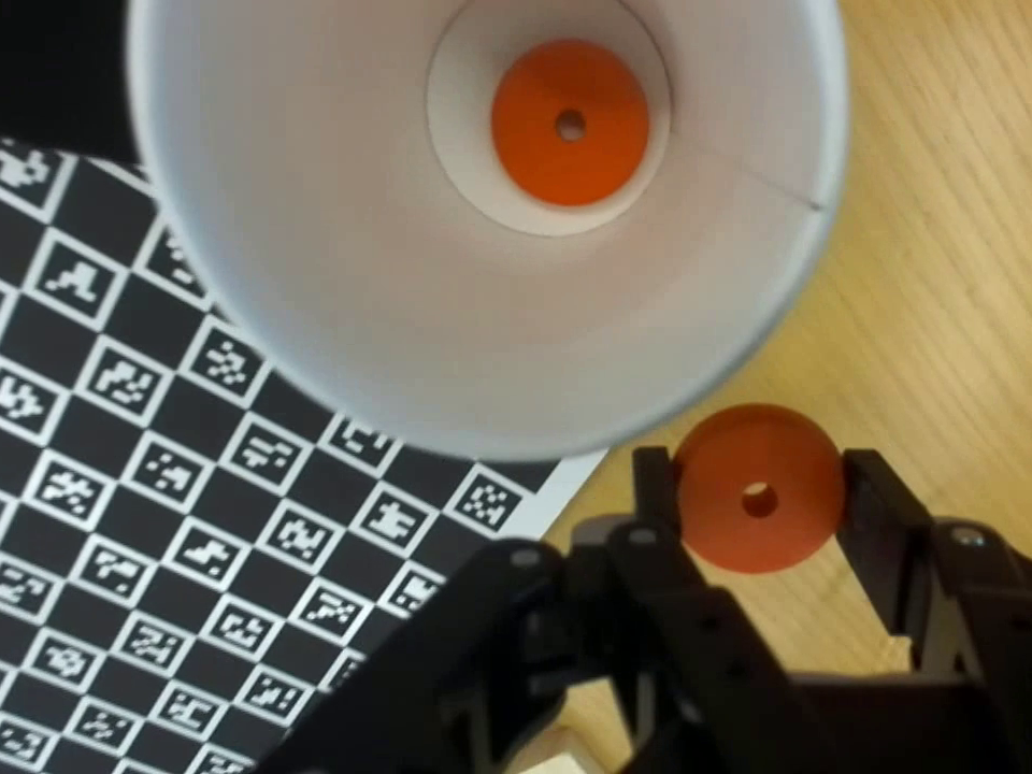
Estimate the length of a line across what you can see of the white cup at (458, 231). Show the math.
Real size ≈ 8.4 cm
Edges: (172, 231), (829, 231)
Size in pixels = 829 - 172 = 657 px
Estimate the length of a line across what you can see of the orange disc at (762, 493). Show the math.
Real size ≈ 3.6 cm
Edges: (753, 404), (770, 572)
Size in pixels = sqrt((770 - 753)^2 + (572 - 404)^2) = 169 px
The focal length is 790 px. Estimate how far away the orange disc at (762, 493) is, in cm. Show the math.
Depth = focal length * real size / size in pixels = 790 * 3.6 / 169 = 16.8 cm
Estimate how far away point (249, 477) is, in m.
0.223
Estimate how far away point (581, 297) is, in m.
0.161
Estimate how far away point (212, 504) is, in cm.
22.5
